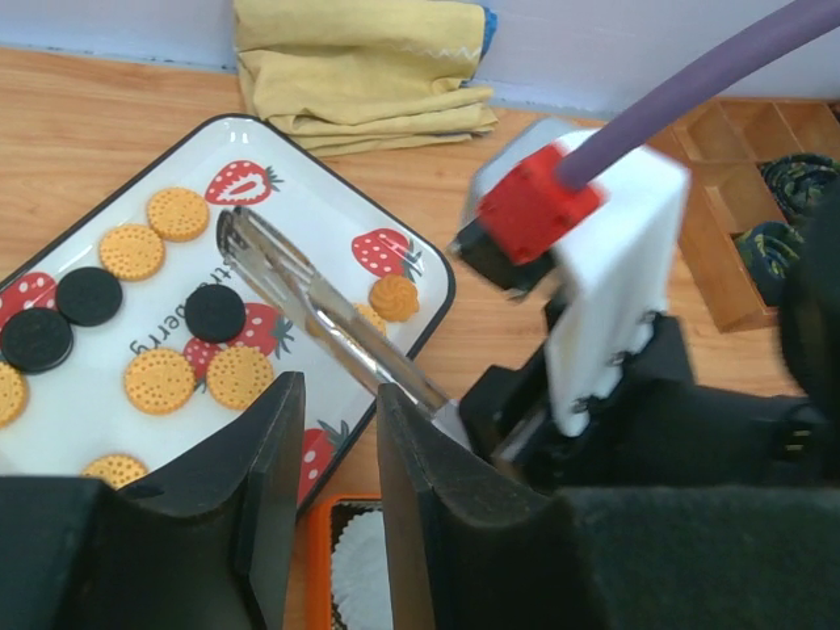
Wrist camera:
1. For alignment with the tweezers near (382, 366), would you move the gripper left or right? Answer in a sentence.
In the photo, the tweezers near (382, 366) is found to the right of the gripper.
2. How far should the end effector advance along its axis to be level with the tweezers near (382, 366)? Report lengths in inches. Answer in a sentence.
The along-axis distance from the fingertips to the tweezers near (382, 366) works out to 1.4 in.
3. What distance along the pointing axis separates the jaws from the white strawberry-print tray near (235, 160)? Report lengths in inches. Answer in a sentence.
Moving straight along its axis, the tool tip reaches the level of the white strawberry-print tray near (235, 160) after 13.5 in.
4. Which way should the end effector shift to line up with the white strawberry-print tray near (235, 160), left or right? Answer in a sentence.
In the photo, the white strawberry-print tray near (235, 160) is found to the left of the gripper.
